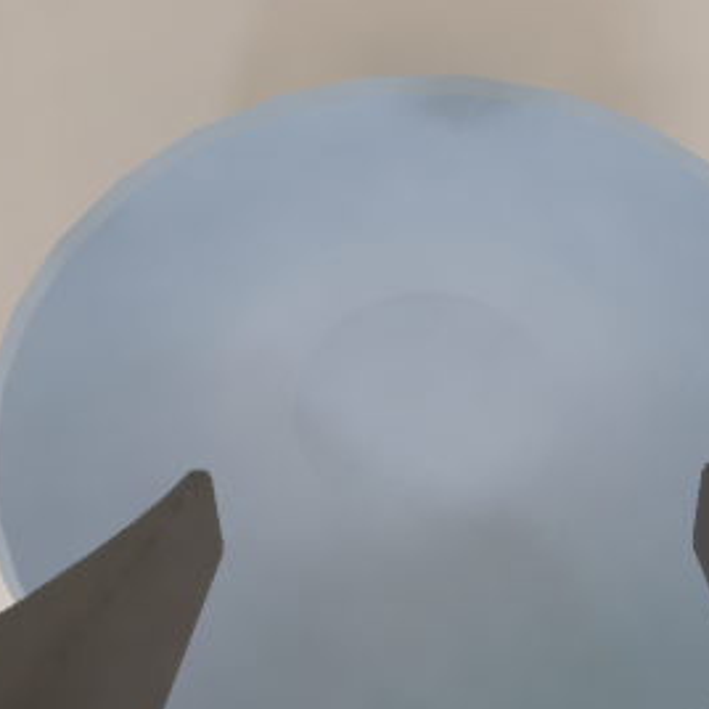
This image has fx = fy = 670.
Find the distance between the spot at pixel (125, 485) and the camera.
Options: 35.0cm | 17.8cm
17.8cm
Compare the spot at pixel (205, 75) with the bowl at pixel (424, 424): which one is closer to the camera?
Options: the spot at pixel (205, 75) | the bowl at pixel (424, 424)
the spot at pixel (205, 75)
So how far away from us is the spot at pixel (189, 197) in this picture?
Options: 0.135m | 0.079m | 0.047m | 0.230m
0.135m
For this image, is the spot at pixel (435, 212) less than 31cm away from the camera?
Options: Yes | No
Yes
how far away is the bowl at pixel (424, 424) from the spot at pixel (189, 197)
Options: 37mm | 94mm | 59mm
94mm
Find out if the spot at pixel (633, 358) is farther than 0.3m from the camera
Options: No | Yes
No
